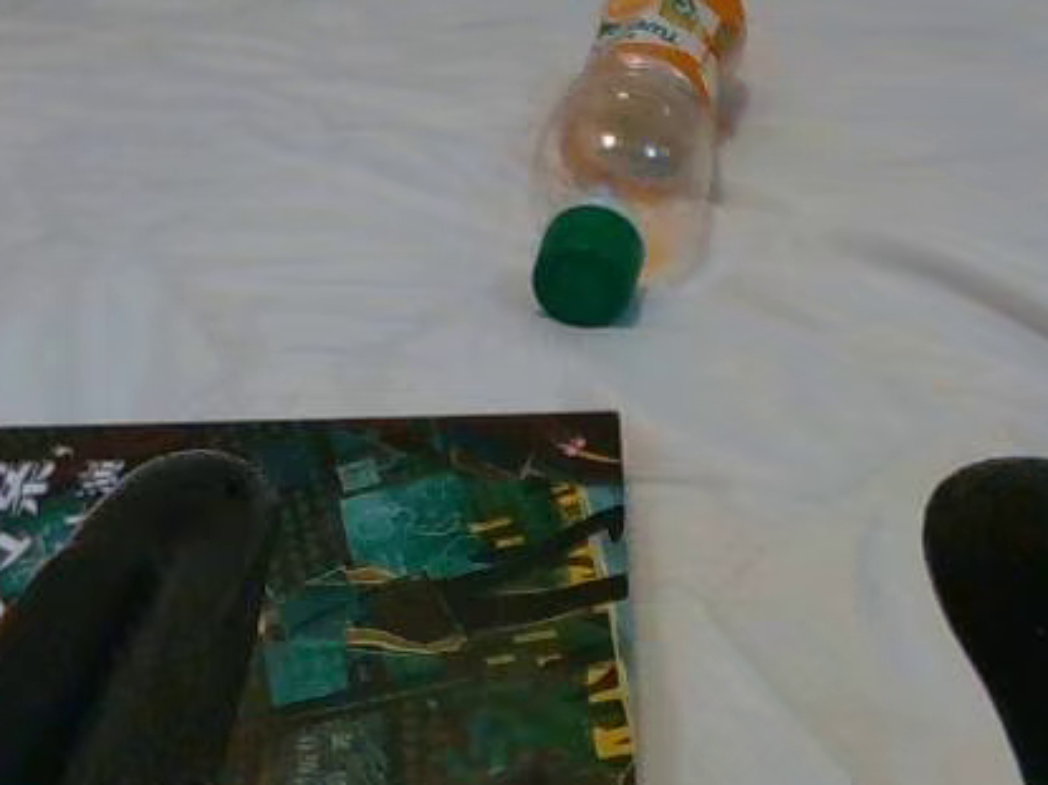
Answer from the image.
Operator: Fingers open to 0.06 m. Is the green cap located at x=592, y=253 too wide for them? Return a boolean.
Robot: false
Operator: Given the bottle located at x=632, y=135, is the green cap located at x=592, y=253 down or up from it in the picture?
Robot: down
